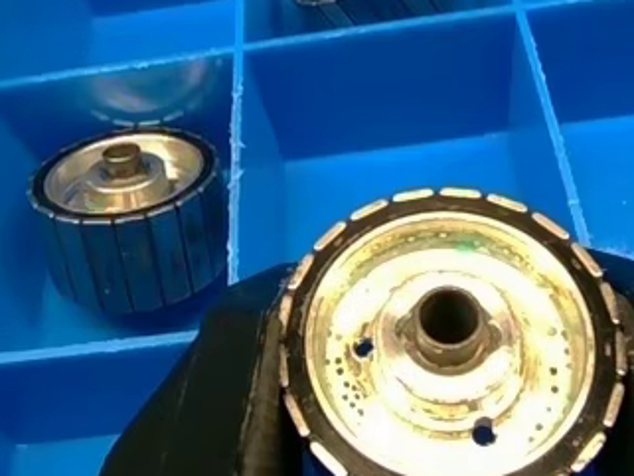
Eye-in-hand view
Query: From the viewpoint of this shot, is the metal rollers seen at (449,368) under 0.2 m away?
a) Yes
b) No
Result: a)
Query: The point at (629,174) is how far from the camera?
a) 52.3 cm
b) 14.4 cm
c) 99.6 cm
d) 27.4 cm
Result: b)
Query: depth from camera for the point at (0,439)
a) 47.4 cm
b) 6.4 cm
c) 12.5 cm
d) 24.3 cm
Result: c)
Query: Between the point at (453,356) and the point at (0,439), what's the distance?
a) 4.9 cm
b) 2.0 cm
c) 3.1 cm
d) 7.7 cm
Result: d)
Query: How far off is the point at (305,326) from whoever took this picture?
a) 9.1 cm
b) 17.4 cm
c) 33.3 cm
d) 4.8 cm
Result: a)
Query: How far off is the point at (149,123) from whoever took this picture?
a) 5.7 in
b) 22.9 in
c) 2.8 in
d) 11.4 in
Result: a)
